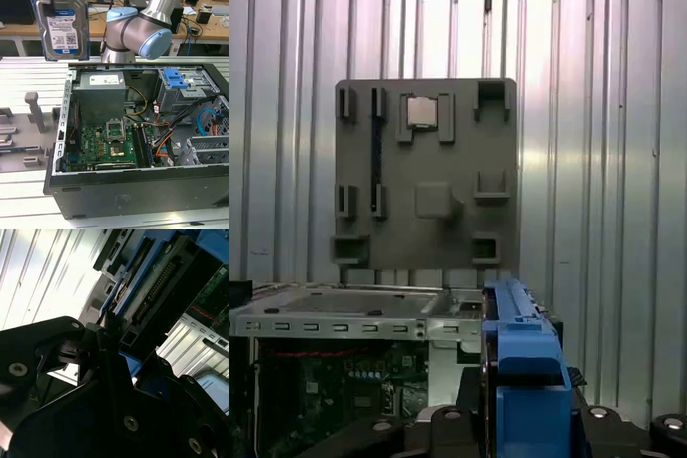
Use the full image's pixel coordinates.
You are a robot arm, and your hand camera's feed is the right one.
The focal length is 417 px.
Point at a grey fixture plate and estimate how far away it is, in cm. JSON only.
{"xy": [427, 170], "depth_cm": 47.3}
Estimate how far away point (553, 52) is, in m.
0.49
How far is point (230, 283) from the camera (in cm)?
42.6
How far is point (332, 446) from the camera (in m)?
0.10
